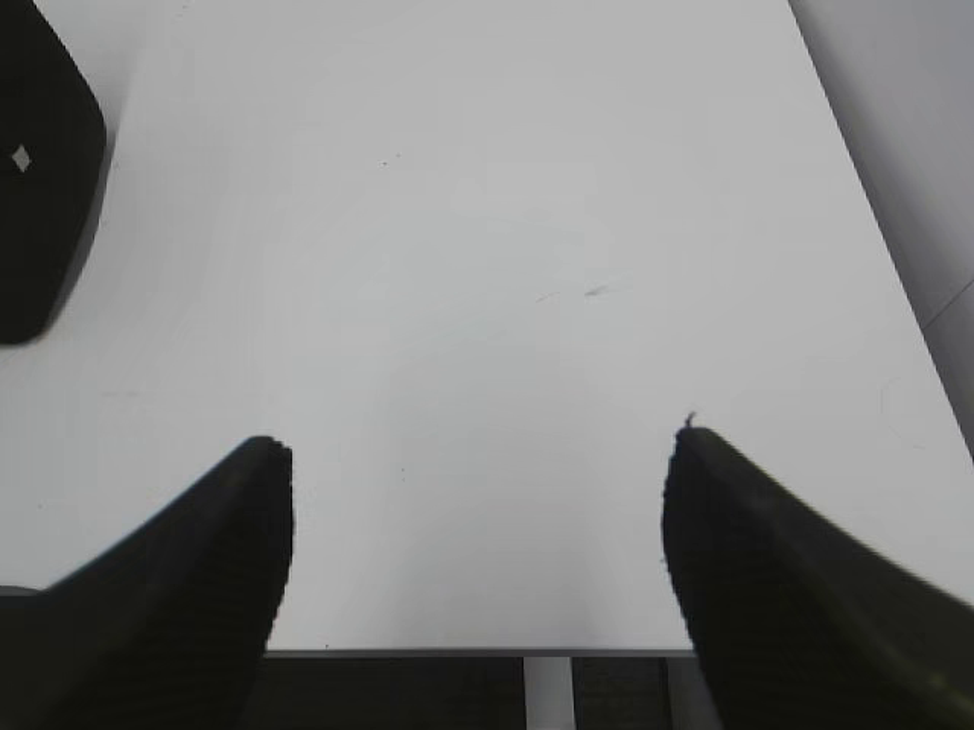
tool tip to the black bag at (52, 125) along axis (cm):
30.0
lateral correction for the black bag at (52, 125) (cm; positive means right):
-21.3
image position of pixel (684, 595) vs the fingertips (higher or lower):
lower
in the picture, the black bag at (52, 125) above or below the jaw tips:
above
